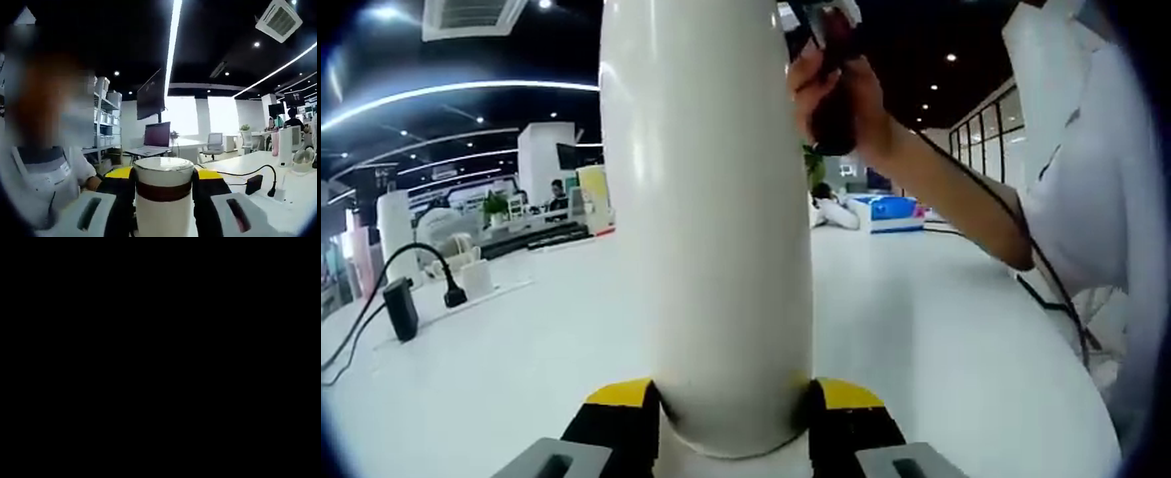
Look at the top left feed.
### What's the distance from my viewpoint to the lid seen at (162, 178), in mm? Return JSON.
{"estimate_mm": 82}

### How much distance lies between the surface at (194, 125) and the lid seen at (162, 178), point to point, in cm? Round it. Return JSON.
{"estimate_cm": 479}

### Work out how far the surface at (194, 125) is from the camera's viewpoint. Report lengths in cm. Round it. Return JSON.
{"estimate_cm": 461}

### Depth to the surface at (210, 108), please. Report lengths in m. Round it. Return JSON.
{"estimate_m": 4.74}

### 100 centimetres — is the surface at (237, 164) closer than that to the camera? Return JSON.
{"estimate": true}

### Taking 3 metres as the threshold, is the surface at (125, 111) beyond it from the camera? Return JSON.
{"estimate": true}

